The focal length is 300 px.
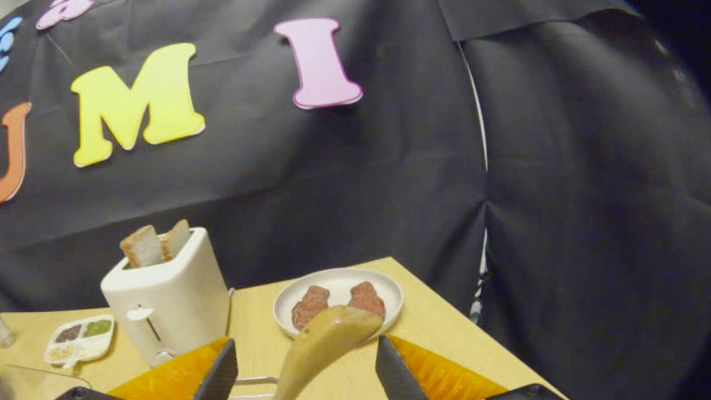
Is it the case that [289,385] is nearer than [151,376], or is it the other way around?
[151,376]

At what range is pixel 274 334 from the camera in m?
0.370

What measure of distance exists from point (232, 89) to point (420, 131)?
1.630ft

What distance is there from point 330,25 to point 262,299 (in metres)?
0.786

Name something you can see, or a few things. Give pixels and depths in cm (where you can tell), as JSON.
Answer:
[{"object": "white toaster", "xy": [169, 300], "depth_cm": 25.7}, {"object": "wooden spoon", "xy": [312, 354]}, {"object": "divided dish", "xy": [78, 340], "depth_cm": 27.1}]

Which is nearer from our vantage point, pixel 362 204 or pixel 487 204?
pixel 362 204

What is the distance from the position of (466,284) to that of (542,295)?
0.920ft

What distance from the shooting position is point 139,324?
0.238 metres

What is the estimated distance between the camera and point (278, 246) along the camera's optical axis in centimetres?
66.8

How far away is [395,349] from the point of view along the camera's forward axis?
0.121 m

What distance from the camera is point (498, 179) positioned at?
80.2cm

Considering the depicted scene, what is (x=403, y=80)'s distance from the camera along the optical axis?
0.737m

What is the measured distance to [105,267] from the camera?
50.2 centimetres

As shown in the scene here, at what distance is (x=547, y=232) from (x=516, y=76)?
18.98 inches

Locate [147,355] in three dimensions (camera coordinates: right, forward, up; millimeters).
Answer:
(-266, 253, -230)

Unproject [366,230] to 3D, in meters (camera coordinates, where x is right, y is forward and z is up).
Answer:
(0.028, 0.739, -0.086)

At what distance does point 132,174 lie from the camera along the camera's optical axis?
1.753 ft

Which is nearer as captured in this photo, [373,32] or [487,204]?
[373,32]
